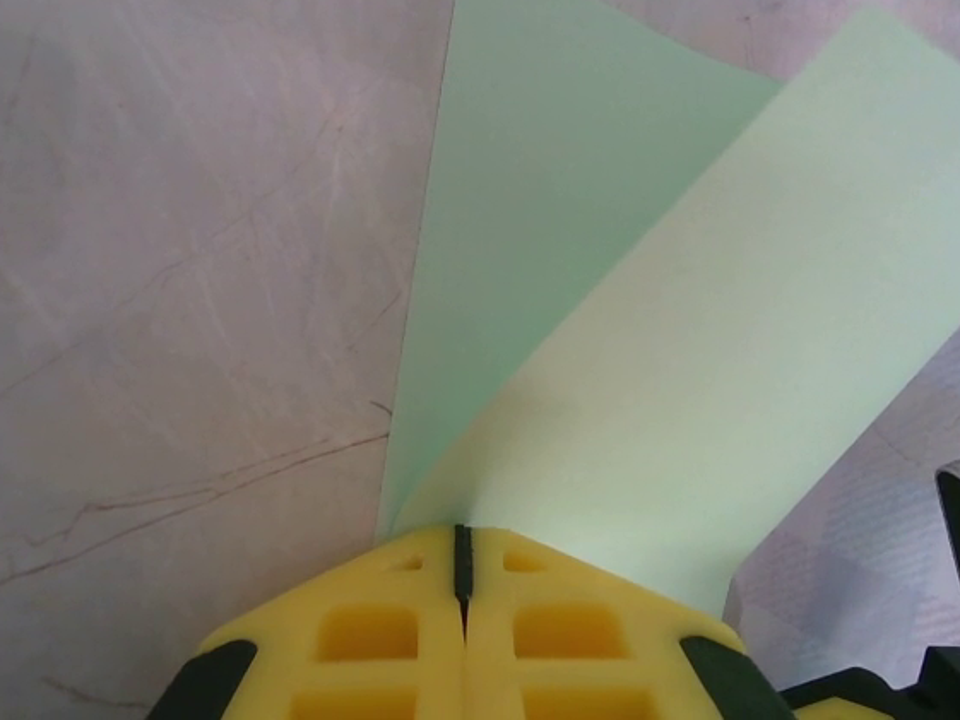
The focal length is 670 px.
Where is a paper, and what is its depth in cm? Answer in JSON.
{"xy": [580, 120], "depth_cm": 9.4}
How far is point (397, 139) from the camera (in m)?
0.077
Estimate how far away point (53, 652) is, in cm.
6.4
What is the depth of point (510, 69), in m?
0.086
